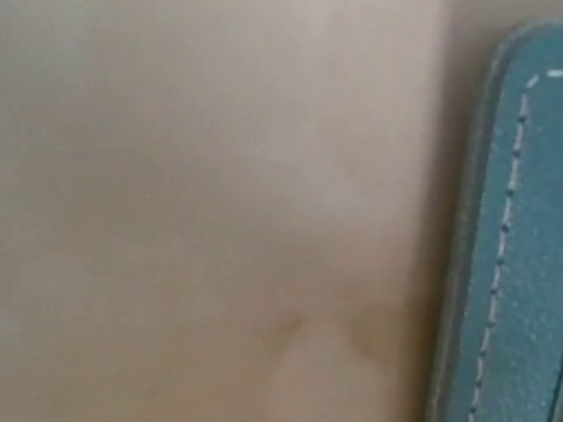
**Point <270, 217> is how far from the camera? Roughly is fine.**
It's 3 in away.

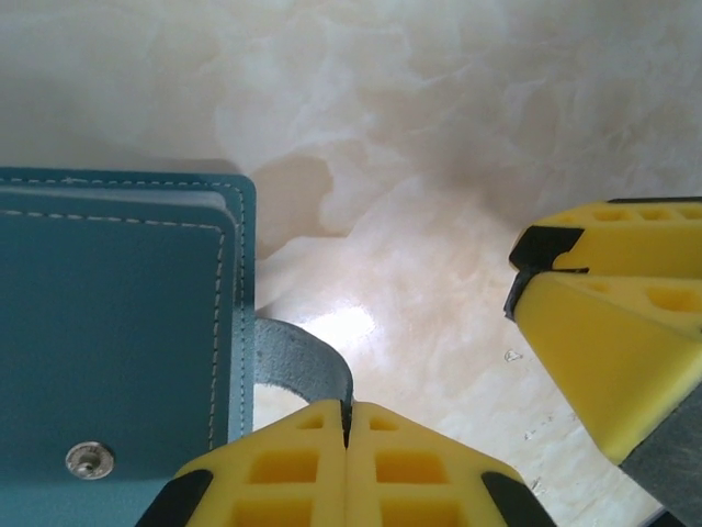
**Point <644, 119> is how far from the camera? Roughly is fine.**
It's 7 in away.

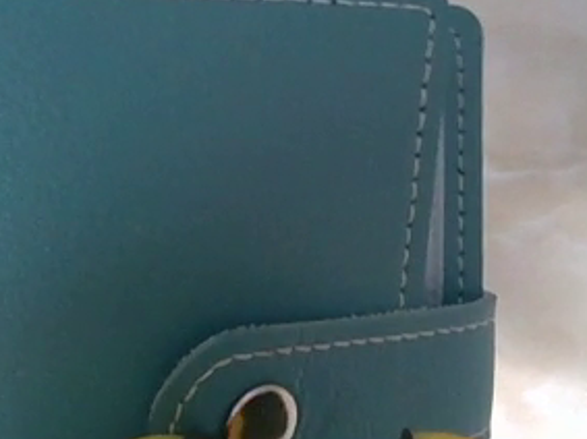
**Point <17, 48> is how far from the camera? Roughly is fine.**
It's 3 in away.

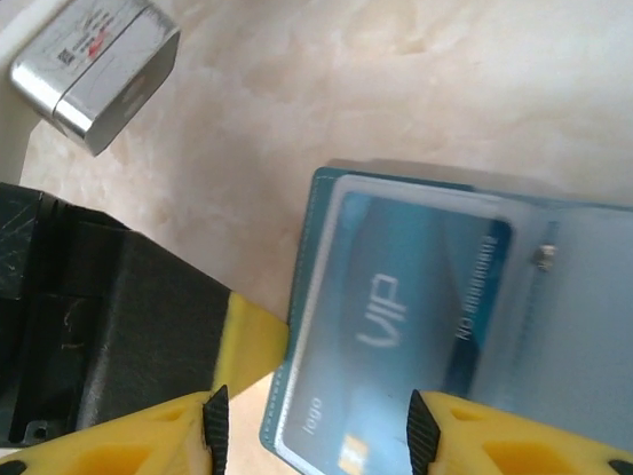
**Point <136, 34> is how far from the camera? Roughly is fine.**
It's 5 in away.

